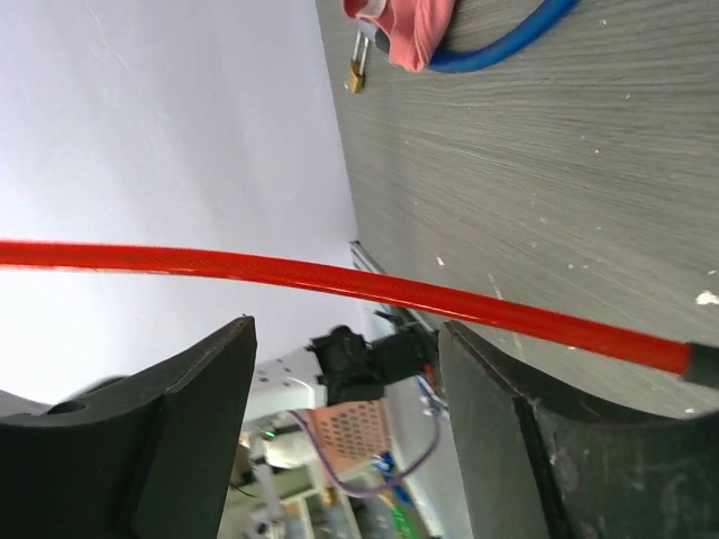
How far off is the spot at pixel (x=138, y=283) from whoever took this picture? It's 75.3 centimetres away.
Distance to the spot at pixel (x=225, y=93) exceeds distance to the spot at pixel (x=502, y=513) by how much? About 58.9 centimetres further away.
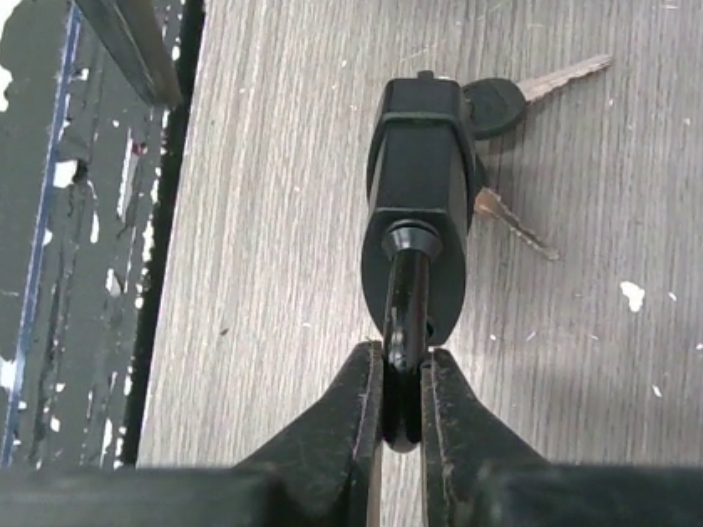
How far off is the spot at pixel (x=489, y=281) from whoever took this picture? It's 23.7 centimetres away.
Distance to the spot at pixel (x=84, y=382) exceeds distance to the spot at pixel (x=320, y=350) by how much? About 4.0 centimetres further away.
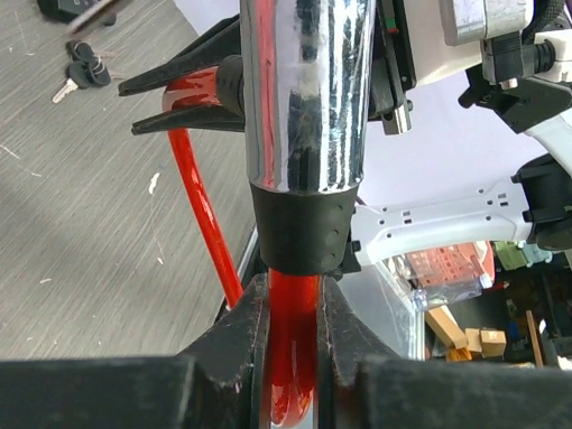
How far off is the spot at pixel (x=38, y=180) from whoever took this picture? It's 39.0 centimetres away.
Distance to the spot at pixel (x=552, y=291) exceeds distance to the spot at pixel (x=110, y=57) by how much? About 381.4 centimetres further away.
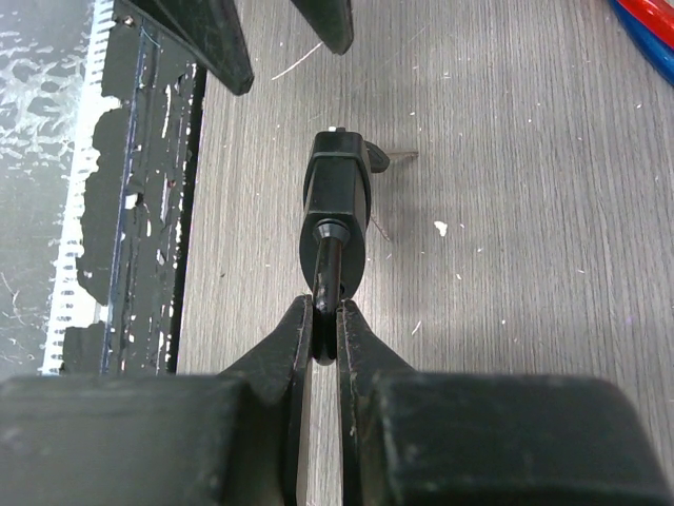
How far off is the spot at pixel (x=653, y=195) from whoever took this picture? It's 22.7 centimetres away.
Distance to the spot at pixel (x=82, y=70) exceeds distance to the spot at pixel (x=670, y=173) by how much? About 16.8 centimetres further away.
